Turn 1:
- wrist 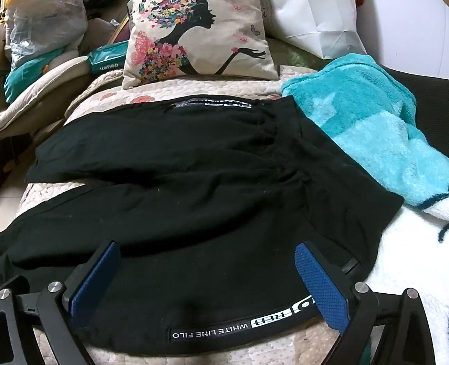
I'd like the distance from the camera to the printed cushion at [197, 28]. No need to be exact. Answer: 38cm.
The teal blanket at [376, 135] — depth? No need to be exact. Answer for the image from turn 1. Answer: 18cm.
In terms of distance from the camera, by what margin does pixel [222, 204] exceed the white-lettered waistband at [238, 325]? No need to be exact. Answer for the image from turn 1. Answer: 7cm.
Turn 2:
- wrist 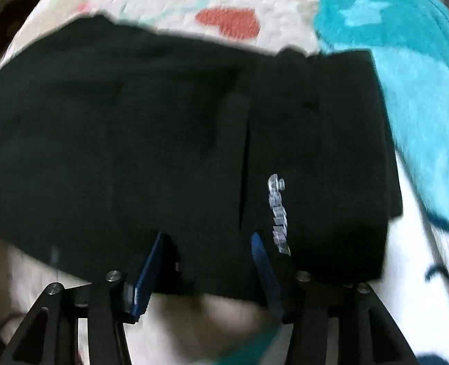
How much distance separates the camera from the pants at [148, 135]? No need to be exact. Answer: 13cm.
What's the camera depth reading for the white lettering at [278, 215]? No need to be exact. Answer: 12cm.
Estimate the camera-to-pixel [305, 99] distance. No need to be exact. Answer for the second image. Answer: 12cm.
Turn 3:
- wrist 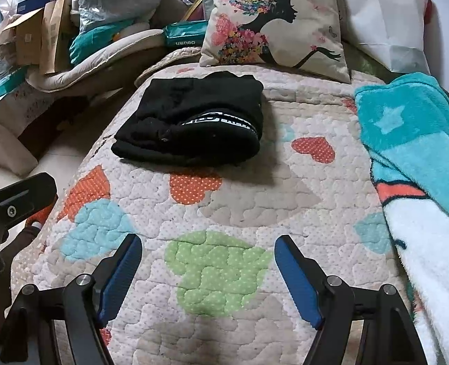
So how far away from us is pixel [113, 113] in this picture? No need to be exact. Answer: 108cm.
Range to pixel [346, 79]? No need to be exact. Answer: 40cm.
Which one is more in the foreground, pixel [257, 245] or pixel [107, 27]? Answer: Pixel [257, 245].
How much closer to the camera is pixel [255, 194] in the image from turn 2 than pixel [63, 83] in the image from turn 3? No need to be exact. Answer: 40cm.
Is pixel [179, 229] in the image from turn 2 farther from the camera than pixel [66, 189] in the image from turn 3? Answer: Nope.
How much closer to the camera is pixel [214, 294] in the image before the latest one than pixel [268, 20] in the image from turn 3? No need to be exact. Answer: 26cm.
